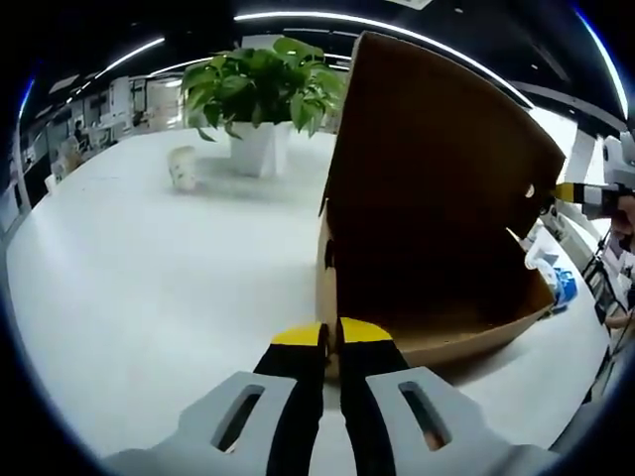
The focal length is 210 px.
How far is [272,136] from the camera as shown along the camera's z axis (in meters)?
0.390

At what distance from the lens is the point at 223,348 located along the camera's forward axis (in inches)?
6.25

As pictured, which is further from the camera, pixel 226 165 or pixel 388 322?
pixel 226 165

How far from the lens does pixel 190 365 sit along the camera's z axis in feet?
0.439

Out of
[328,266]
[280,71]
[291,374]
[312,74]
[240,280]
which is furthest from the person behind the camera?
[312,74]

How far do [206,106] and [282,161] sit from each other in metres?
0.225

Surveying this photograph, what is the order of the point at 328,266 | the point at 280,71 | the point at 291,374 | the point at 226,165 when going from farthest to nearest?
the point at 226,165 > the point at 280,71 > the point at 328,266 > the point at 291,374

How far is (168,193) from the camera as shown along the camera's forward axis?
351mm

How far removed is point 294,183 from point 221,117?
0.698 ft

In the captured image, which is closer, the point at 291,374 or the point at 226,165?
the point at 291,374

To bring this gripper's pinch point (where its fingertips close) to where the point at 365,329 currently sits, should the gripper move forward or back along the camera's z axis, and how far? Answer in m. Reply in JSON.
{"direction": "back", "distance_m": 0.033}

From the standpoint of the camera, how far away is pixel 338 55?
14.912ft

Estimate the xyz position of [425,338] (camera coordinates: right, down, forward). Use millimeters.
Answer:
(103, 114, 182)

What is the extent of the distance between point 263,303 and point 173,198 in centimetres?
30.9

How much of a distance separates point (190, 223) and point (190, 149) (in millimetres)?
183

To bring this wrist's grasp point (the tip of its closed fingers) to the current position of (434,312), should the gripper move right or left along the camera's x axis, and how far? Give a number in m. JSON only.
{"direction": "right", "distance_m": 0.126}

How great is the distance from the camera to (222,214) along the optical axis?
32.1cm

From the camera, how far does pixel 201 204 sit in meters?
0.334

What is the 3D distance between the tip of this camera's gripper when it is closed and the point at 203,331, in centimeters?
13.9

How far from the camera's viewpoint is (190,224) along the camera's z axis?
28.9 centimetres

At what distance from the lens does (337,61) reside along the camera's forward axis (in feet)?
15.534

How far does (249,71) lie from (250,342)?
0.420 metres

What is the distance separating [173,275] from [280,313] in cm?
14.9

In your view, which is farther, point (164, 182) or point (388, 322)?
point (164, 182)

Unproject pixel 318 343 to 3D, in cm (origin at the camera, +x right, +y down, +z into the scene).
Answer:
(-0.4, 5.1, 8.5)

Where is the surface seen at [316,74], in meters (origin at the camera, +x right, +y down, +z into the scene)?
(-0.024, -0.339, 0.369)

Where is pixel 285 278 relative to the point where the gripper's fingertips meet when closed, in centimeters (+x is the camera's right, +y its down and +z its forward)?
(-4.7, 0.7, 11.8)
